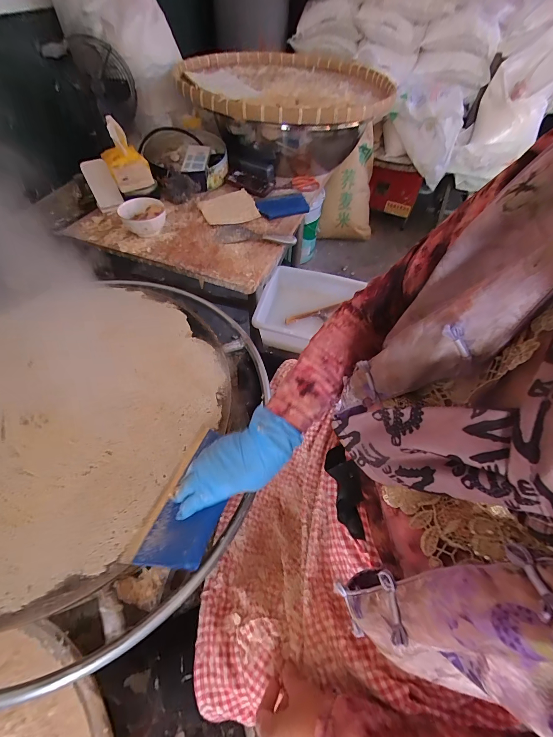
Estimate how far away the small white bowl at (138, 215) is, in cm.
82.9
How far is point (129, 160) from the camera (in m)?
0.838
